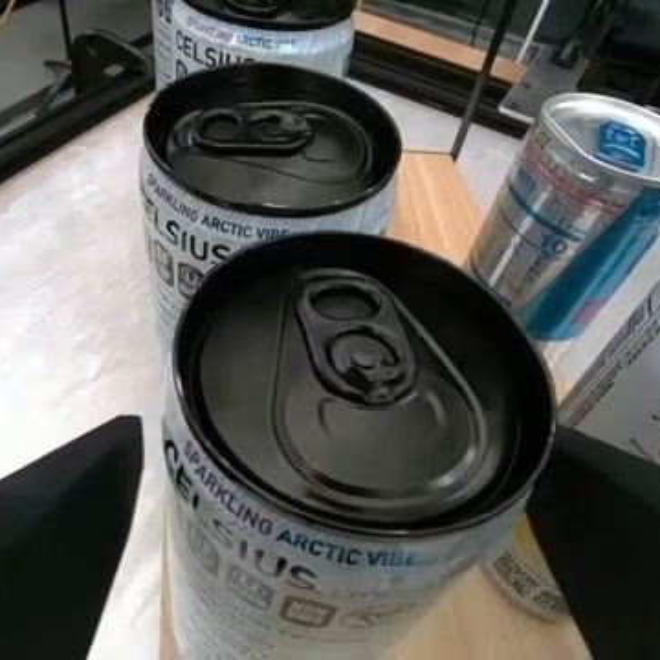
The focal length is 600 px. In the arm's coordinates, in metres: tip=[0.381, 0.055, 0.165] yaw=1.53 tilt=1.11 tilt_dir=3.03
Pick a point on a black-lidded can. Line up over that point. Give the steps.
Black-lidded can: pixel (358, 426)
Going straight down, the gripper lands at: (322, 439)
Error right in the picture ≈ -0.001 m
Error up in the picture ≈ -0.015 m, ignoring height (the point only appears above the landing spot because of the viewpoint)
Picture right, in the arm's axes = (cos(yaw), sin(yaw)) = (cos(1.53), sin(1.53)) = (0.041, 0.999)
Picture up, in the arm's axes = (-sin(yaw), cos(yaw)) = (-0.999, 0.041)
Move = error right · picture right + error up · picture up = -0.001 · (0.041, 0.999) + (-0.015) · (-0.999, 0.041) = (0.015, -0.002) m
Goal = tip + move = (0.381, 0.055) + (0.015, -0.002) = (0.396, 0.053) m
Length of the move = √(0.015² + (-0.002)²) = 0.015 m
Lined up before moving (within 0.02 m)? 0.015 < 0.02, so yes
